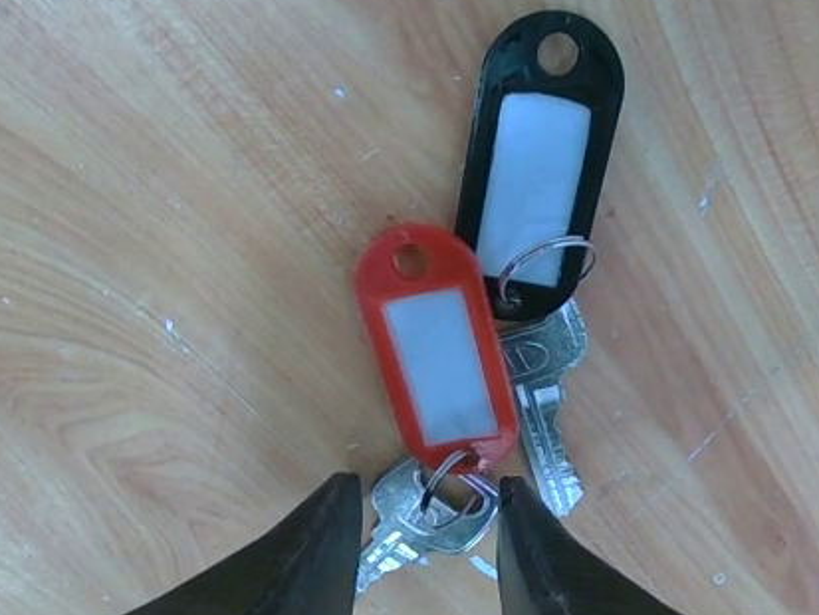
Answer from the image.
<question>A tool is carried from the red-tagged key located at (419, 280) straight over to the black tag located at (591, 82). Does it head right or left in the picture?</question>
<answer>right</answer>
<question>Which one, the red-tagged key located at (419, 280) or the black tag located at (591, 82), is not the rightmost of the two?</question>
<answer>the red-tagged key</answer>
